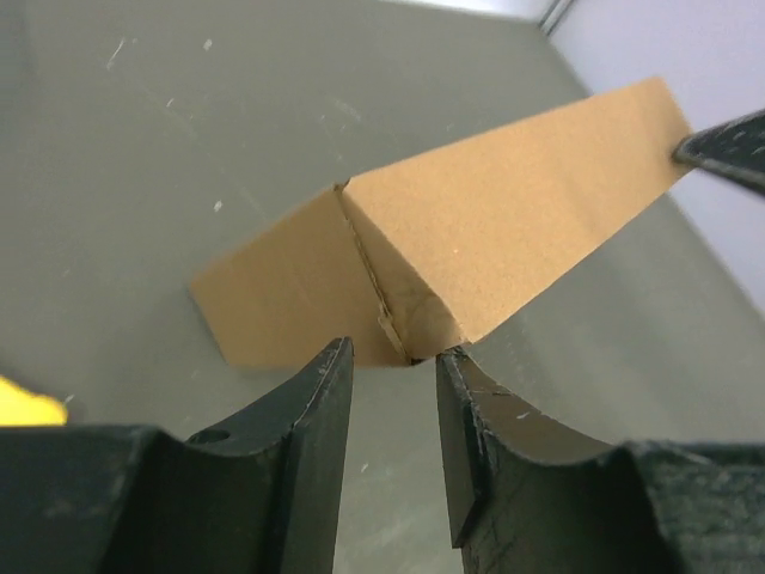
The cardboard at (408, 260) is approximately 2.4 inches in width.
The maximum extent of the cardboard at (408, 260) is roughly 11.1 inches.
